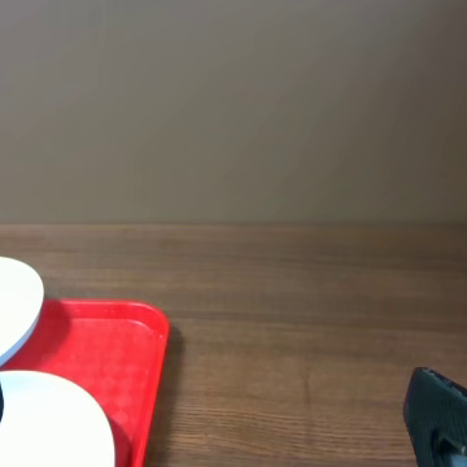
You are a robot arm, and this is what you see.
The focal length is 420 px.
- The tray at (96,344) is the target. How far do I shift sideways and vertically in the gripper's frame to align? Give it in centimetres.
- It's 10.0 centimetres left and 18.4 centimetres down.
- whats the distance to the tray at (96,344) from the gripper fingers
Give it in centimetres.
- I estimate 31.6 centimetres.
